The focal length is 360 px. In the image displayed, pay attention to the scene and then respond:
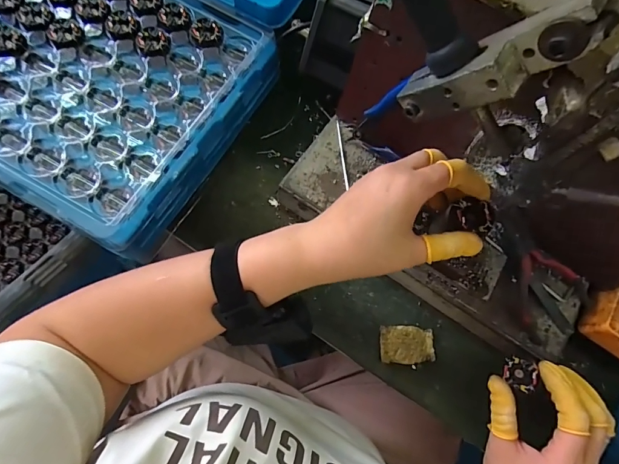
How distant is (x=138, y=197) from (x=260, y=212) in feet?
0.407

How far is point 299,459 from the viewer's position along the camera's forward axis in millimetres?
249

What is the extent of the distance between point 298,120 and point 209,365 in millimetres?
346

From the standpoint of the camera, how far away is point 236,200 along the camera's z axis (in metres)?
0.396

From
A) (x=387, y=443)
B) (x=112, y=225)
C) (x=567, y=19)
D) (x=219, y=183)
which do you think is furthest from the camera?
(x=387, y=443)

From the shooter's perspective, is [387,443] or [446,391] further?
[387,443]

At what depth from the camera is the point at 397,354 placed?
1.161 ft

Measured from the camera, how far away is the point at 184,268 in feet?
0.874

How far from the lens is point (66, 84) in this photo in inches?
14.11

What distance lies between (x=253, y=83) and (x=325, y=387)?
16.88 inches

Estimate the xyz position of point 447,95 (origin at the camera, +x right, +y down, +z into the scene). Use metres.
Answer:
(0.070, -0.069, 0.184)

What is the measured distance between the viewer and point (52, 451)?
19.8 cm

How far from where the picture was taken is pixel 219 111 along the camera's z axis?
35.9 centimetres

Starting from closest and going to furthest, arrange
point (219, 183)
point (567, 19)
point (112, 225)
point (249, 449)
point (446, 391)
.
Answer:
point (567, 19)
point (249, 449)
point (112, 225)
point (446, 391)
point (219, 183)

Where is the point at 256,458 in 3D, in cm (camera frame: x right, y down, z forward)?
(-3.3, 14.2, 22.8)

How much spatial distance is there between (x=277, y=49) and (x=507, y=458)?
44.0 centimetres

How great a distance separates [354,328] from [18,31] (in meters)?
0.448

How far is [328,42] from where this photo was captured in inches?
13.86

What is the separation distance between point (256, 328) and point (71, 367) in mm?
125

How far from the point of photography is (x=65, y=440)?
8.21 inches

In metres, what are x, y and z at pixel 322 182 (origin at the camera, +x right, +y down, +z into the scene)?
(0.013, -0.048, 0.358)

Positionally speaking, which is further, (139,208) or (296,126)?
(296,126)

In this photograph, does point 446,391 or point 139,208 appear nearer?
point 139,208
